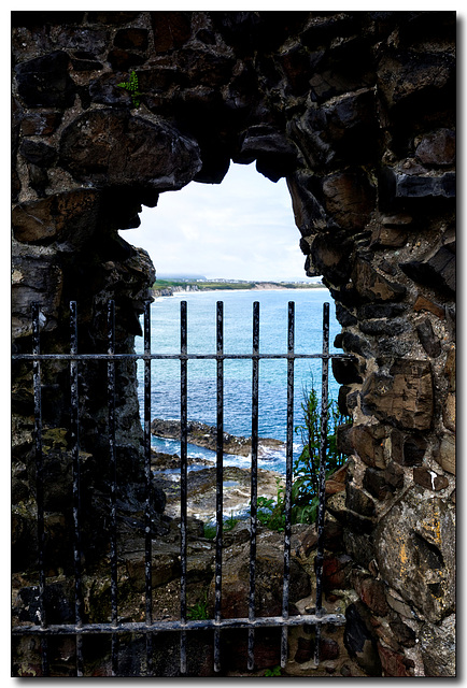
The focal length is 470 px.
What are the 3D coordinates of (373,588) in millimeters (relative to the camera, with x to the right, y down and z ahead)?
(723, 1260, 2406)

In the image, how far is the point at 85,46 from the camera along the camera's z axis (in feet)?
8.14

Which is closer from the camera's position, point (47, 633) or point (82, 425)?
point (47, 633)

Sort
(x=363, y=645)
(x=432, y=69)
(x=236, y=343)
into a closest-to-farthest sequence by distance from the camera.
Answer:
(x=432, y=69), (x=363, y=645), (x=236, y=343)

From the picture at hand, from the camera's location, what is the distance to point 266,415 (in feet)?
47.1

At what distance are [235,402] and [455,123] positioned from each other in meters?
14.5

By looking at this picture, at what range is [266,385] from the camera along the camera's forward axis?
19078 mm

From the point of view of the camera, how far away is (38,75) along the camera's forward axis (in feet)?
8.15

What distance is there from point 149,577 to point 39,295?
5.21ft

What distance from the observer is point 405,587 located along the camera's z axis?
2211 mm

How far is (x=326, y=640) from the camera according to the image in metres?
2.55

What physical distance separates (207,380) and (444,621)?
18134mm

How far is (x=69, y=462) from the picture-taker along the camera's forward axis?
2.54 metres

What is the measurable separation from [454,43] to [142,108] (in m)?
1.54

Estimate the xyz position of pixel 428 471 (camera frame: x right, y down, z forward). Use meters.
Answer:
(0.89, 0.58, 2.14)

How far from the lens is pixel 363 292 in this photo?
2.42 meters

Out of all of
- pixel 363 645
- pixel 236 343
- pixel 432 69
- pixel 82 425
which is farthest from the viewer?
pixel 236 343

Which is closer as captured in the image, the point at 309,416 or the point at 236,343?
the point at 309,416

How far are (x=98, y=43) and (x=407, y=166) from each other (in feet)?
5.70

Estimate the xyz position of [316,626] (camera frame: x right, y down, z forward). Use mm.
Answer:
(439, 1488, 2463)

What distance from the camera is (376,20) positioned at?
2.15 metres

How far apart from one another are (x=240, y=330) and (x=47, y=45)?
3496 centimetres

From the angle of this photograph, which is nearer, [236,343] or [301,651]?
[301,651]
